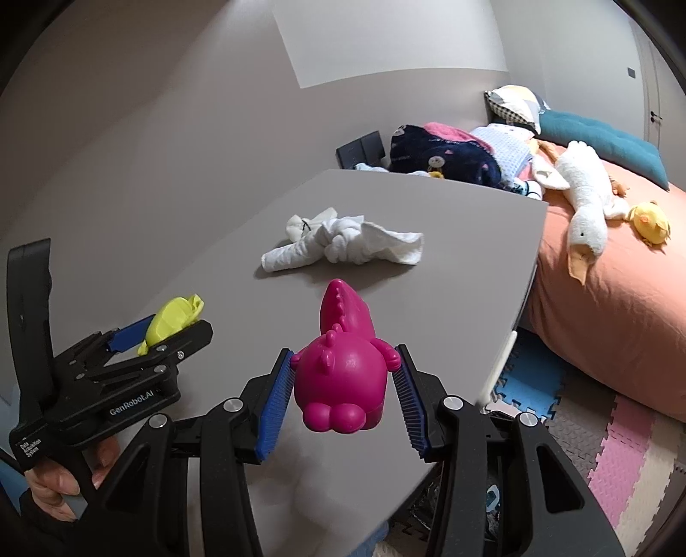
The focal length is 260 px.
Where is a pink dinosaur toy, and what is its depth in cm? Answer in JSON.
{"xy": [341, 370], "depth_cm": 8.4}
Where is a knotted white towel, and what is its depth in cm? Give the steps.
Pixel: (348, 238)
Endpoints: (340, 218), (343, 261)
Size in the image = √((343 − 340)² + (261 − 218)²) = 43 px
True size ≈ 4.8 cm
Depth = focal length × true size / size in the image = 260 × 4.8 / 43 = 29.0 cm
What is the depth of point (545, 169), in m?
0.701
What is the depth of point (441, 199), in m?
0.362
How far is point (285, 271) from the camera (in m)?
0.338
